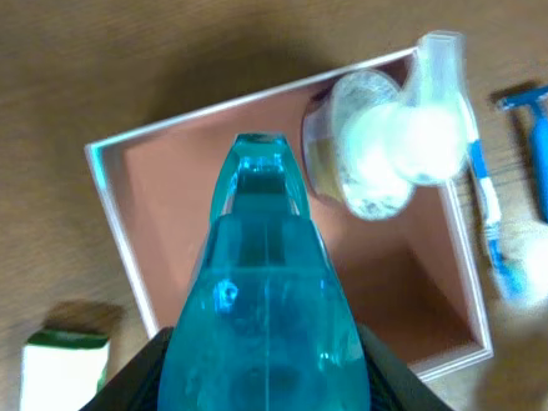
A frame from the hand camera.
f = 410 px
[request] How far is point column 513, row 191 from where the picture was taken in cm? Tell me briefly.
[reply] Its depth is about 34.1 centimeters.
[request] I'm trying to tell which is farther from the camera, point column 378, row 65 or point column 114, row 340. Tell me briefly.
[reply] It's point column 114, row 340.
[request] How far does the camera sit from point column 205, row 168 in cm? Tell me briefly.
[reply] It's 31.6 centimeters away.
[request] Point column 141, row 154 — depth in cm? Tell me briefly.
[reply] Estimated at 31.0 centimeters.
